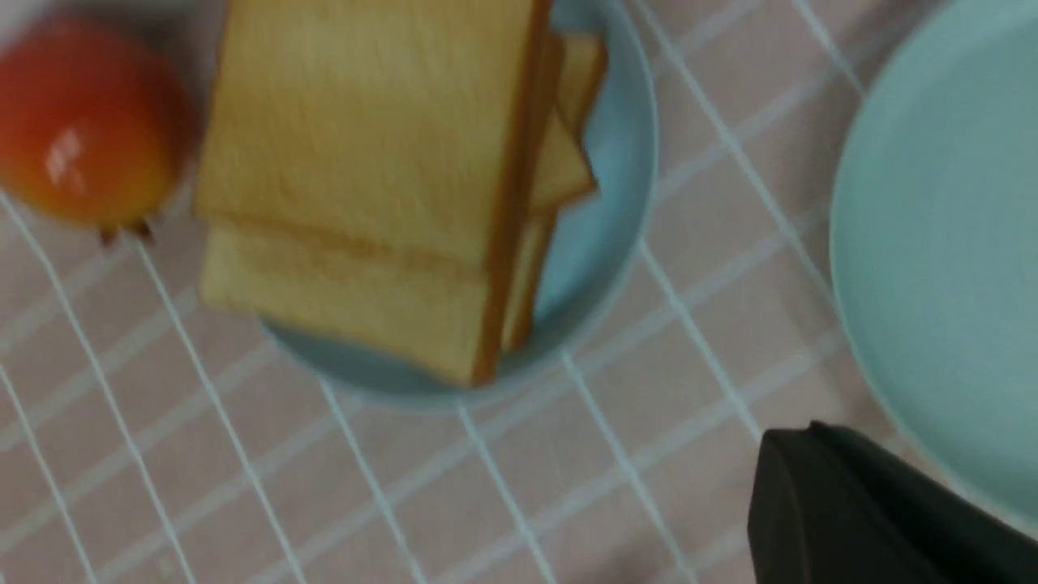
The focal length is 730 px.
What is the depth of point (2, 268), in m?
0.37
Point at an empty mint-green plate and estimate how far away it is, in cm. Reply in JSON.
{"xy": [940, 242], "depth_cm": 27.8}
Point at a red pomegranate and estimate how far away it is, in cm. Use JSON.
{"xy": [90, 129], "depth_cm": 27.1}
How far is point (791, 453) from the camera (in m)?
0.11
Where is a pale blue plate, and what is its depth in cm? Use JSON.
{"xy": [609, 202], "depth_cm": 29.2}
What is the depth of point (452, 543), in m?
0.31
